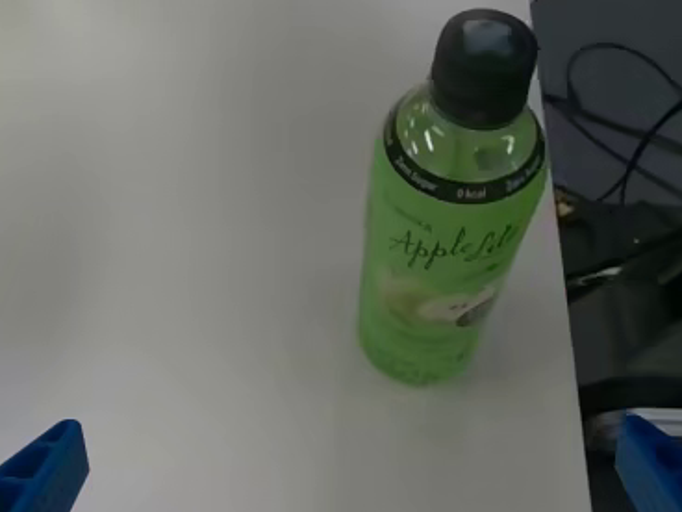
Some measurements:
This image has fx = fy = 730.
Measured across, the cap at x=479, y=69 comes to 1.2 inches.
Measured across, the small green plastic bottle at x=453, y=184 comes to 2.4 inches.
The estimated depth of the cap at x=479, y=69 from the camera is 8.4 inches.
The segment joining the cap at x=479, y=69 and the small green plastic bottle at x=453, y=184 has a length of 1.7 inches.
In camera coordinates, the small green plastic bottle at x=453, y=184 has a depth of 9.5 inches.
